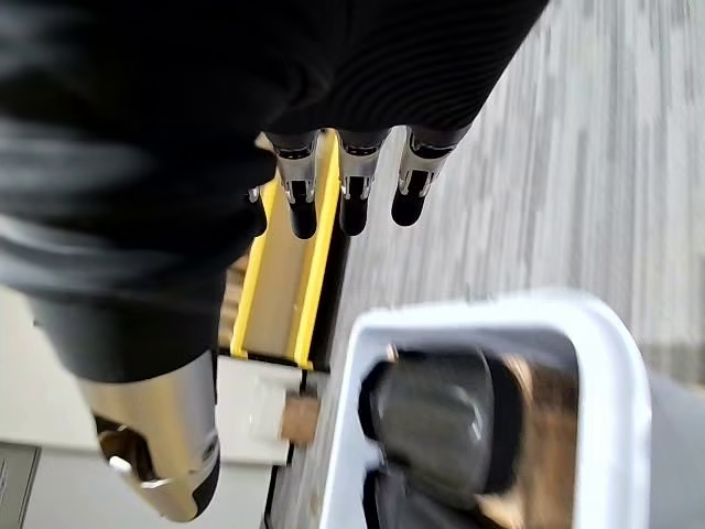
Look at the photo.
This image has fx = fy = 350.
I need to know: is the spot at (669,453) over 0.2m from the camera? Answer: Yes.
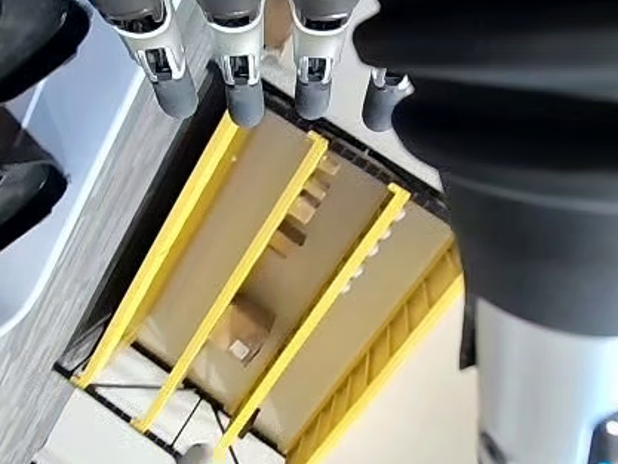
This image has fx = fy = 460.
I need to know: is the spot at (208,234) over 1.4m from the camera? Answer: Yes.
